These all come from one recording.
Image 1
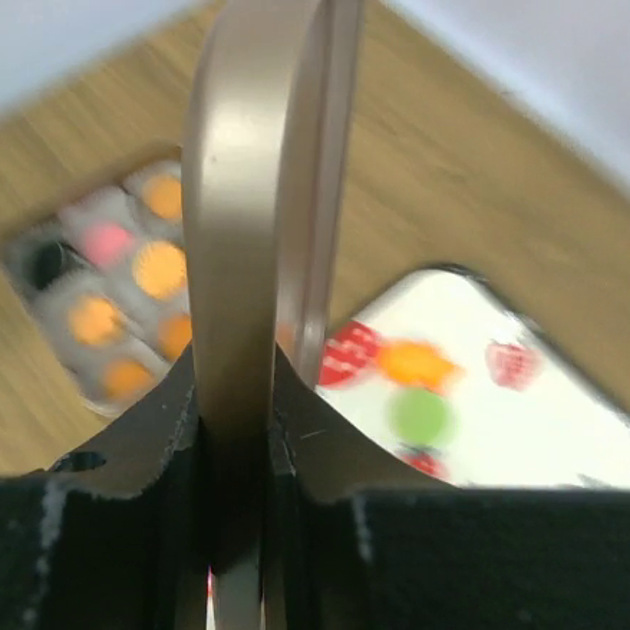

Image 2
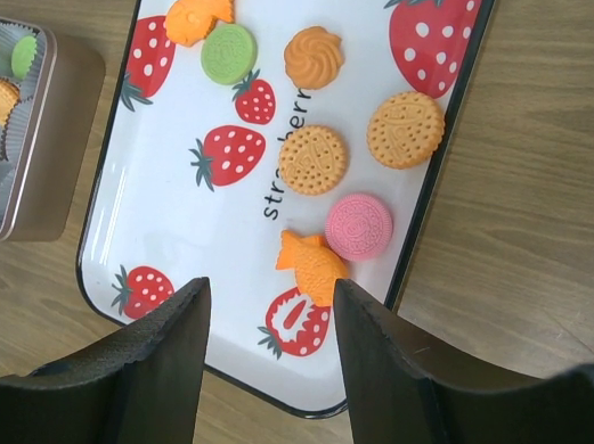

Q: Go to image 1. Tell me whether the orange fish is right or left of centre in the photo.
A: right
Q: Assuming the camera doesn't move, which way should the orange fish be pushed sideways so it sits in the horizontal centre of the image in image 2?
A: right
